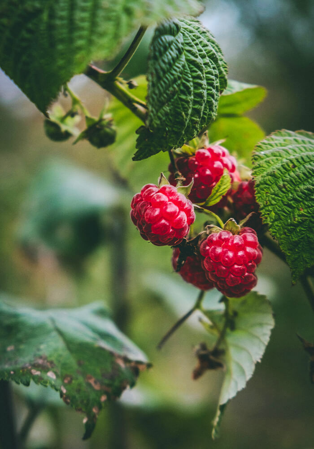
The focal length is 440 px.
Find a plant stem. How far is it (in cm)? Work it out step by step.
Location: (181, 320)
Endpoints: (157, 348), (204, 291)
Size in pixels = √((204 − 157)² + (348 − 291)²) = 74 px
Actual size ≈ 2.3 cm
Depth = focal length × actual size ÷ size in pixels = 440 × 2.3 ÷ 74 = 13.7 cm
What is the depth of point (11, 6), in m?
0.090
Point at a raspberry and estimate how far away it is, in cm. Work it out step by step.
Location: (205, 171)
Endpoints: (172, 184), (233, 157)
Size in pixels = √((233 − 172)² + (184 − 157)²) = 67 px
Actual size ≈ 1.8 cm
Depth = focal length × actual size ÷ size in pixels = 440 × 1.8 ÷ 67 = 11.8 cm
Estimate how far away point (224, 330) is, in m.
0.139
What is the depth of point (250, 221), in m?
0.118
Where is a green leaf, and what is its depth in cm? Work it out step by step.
Location: (241, 341)
Endpoints: (214, 436), (253, 292)
Size in pixels = √((253 − 214)² + (436 − 292)²) = 149 px
Actual size ≈ 4.4 cm
Depth = focal length × actual size ÷ size in pixels = 440 × 4.4 ÷ 149 = 13.0 cm
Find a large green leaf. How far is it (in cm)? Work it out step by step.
Location: (180, 85)
Endpoints: (164, 150), (196, 21)
Size in pixels = √((196 − 164)² + (150 − 21)²) = 133 px
Actual size ≈ 3.2 cm
Depth = focal length × actual size ÷ size in pixels = 440 × 3.2 ÷ 133 = 10.6 cm
